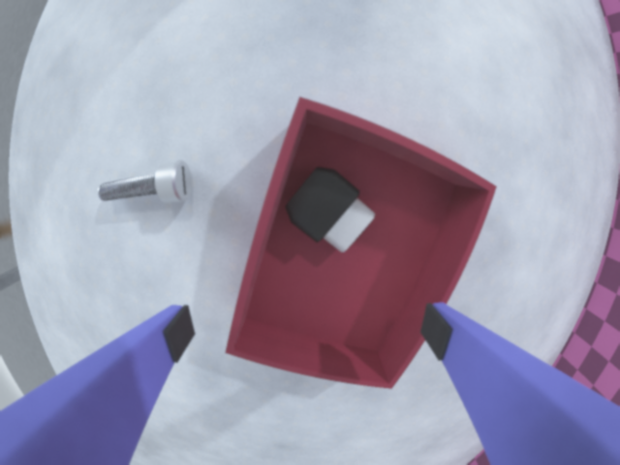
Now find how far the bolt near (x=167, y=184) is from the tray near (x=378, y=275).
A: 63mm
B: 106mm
B: 106mm
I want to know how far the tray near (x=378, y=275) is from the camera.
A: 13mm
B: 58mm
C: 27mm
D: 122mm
D: 122mm
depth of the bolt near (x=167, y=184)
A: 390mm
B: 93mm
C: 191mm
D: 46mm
B: 93mm
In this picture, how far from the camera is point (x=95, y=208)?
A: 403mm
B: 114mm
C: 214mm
B: 114mm
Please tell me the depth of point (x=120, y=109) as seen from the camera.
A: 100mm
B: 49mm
A: 100mm
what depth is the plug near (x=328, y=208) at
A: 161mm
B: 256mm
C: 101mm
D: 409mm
C: 101mm
